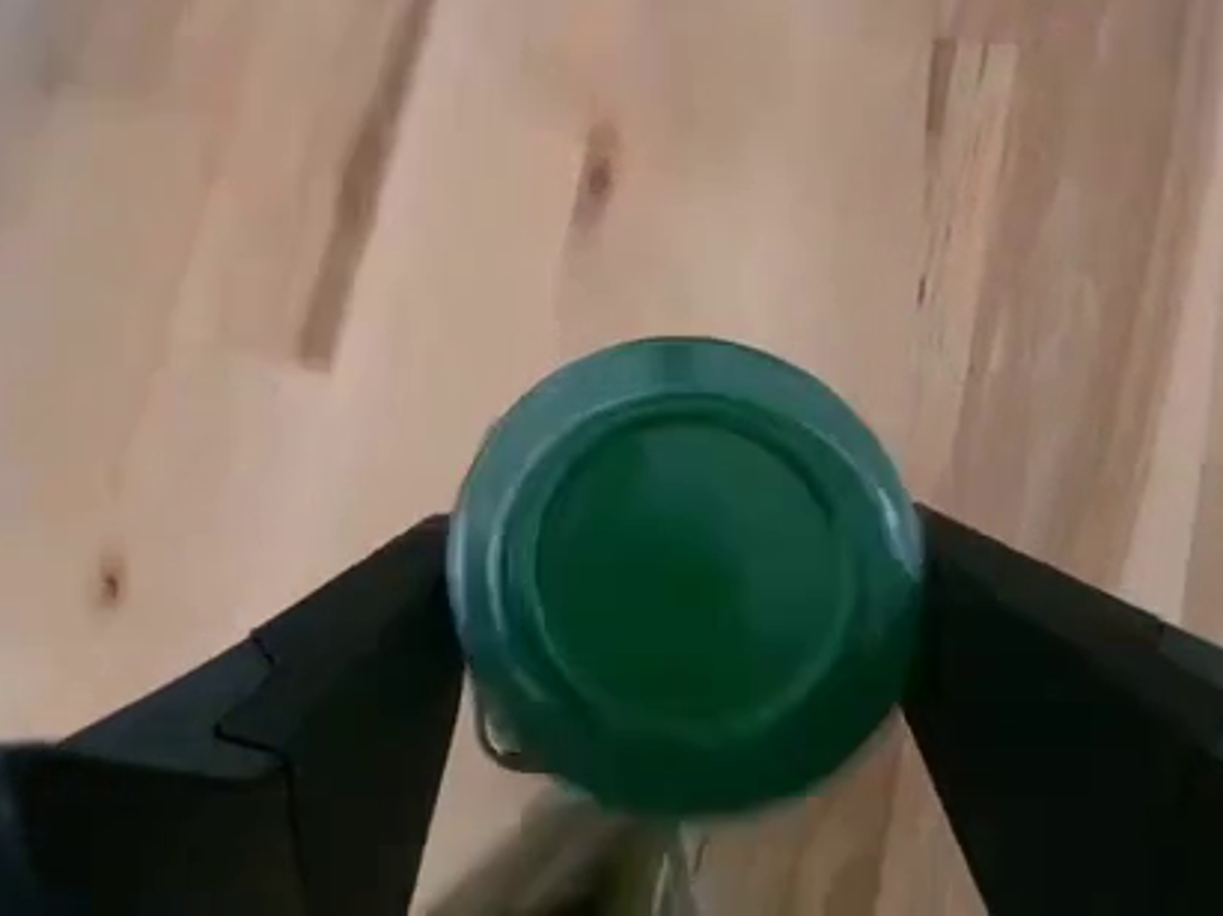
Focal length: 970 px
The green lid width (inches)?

1.7 in.

